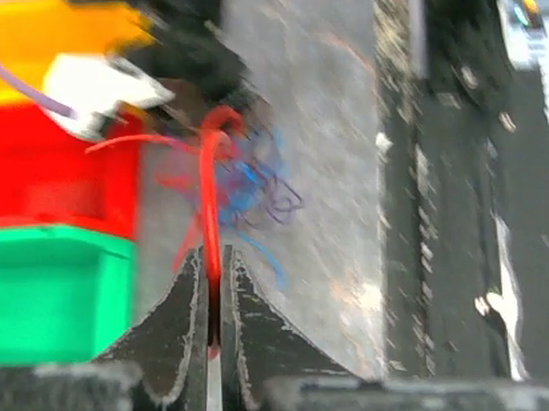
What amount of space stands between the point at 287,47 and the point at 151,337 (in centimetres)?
53.2

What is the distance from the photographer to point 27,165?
56.3 centimetres

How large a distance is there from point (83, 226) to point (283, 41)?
279 millimetres

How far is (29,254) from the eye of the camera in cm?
48.1

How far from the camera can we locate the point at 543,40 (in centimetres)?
55.6

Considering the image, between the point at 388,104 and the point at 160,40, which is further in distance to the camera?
the point at 388,104

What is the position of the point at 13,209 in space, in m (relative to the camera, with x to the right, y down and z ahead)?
(-0.258, 0.004, 0.546)

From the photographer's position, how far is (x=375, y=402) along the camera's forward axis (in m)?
0.033

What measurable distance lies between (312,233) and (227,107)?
13.4cm

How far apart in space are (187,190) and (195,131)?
0.107m

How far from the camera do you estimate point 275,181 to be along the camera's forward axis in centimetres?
53.3

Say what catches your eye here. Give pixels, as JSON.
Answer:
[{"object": "red cable", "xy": [209, 204]}]

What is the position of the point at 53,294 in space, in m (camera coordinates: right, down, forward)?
(-0.202, 0.081, 0.510)

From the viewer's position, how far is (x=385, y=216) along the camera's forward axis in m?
0.515

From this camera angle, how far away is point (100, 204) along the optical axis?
538 millimetres

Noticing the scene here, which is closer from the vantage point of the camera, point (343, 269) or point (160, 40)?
point (160, 40)

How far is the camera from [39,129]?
0.523 metres

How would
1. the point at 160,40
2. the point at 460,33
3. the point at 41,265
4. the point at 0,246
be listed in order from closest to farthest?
the point at 160,40 → the point at 0,246 → the point at 41,265 → the point at 460,33
